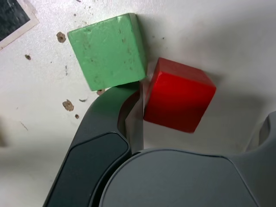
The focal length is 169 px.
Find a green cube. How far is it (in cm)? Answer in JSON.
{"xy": [108, 52], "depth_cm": 10.2}
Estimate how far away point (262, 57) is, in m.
0.14
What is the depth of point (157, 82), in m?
0.11
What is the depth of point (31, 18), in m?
0.14
